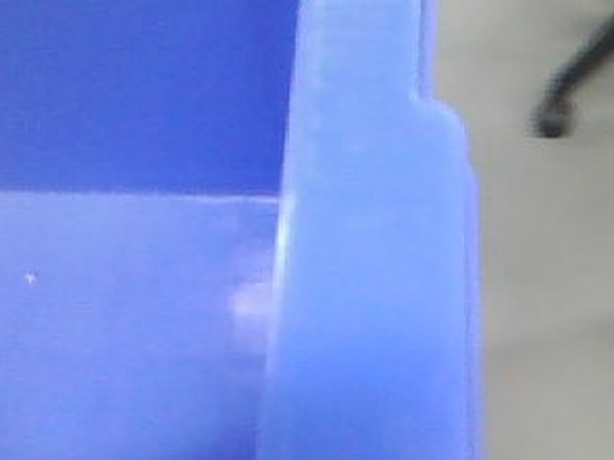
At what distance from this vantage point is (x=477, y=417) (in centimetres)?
10.9

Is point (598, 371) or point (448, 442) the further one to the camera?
point (598, 371)

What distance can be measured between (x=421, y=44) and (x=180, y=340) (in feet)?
0.65

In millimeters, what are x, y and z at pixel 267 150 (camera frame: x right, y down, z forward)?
(-12, -24, 315)

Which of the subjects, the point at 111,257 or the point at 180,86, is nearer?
the point at 180,86

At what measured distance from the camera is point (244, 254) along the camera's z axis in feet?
1.05

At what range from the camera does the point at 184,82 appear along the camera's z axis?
26.3cm

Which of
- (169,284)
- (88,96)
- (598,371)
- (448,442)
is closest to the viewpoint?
(448,442)

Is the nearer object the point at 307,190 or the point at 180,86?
the point at 307,190

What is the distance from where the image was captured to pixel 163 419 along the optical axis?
29.6cm

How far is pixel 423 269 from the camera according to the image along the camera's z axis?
10.9 centimetres

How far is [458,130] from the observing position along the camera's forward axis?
0.393 ft

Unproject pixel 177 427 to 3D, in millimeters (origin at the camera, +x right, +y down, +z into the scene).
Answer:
(-37, 56, 293)

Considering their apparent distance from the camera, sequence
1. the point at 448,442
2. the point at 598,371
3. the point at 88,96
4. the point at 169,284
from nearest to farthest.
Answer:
the point at 448,442
the point at 88,96
the point at 169,284
the point at 598,371

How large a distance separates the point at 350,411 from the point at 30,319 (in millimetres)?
216

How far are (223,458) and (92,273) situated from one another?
2.92 inches

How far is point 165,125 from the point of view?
0.863 ft

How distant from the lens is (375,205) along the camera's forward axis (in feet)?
0.37

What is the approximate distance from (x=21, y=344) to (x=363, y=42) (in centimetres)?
20.4

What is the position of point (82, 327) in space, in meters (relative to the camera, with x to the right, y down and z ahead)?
(-0.067, 0.030, 0.311)

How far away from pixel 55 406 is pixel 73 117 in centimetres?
9.4

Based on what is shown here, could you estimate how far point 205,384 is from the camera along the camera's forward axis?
0.993ft

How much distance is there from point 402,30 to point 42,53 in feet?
0.43
